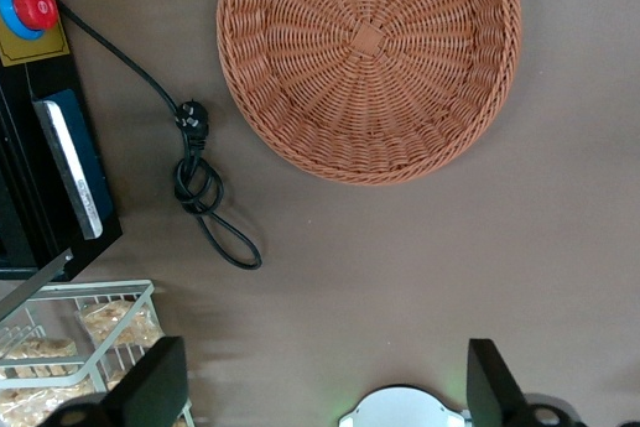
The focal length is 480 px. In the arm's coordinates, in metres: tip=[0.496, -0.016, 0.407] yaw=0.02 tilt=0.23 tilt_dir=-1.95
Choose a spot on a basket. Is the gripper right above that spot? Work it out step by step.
Basket: at (368, 30)
Going straight down, the gripper lands at: (384, 108)
Gap right in the image ≈ -0.016 m
Gap up in the image ≈ 0.082 m
Image right, in the arm's axes = (cos(yaw), sin(yaw)) = (cos(0.02), sin(0.02)) = (1.000, 0.020)
Image up, in the arm's axes = (-sin(yaw), cos(yaw)) = (-0.020, 1.000)
Move = gap right * image right + gap up * image up = -0.016 * (1.000, 0.020) + 0.082 * (-0.020, 1.000) = (-0.018, 0.082) m
Goal = tip + move = (0.496, -0.016) + (-0.018, 0.082) = (0.478, 0.066) m
Distance to move = sqrt((-0.018)^2 + 0.082^2) = 0.084 m
Lined up (within 0.02 m)? 0.084 >= 0.02, so no
